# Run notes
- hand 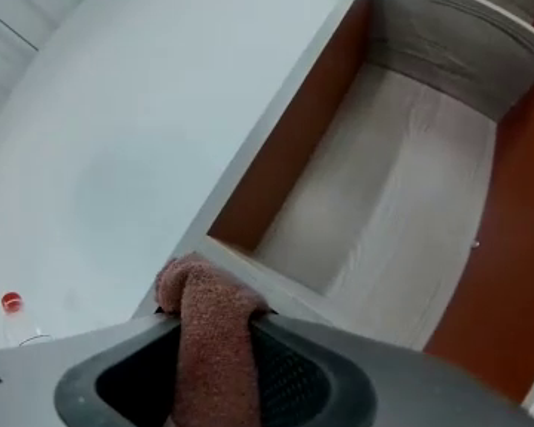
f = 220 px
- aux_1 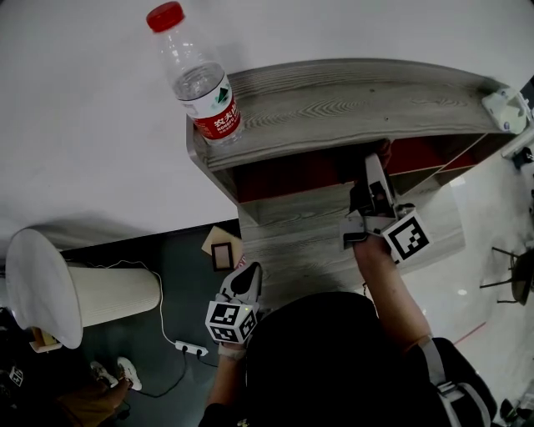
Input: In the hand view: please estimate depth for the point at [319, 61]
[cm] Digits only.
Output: 14.0
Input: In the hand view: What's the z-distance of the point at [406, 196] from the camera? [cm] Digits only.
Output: 23.9
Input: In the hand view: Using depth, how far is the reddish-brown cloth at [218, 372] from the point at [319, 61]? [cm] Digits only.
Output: 18.7
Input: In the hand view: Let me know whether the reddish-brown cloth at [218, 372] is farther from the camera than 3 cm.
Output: Yes
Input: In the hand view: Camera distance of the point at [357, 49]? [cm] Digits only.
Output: 21.6
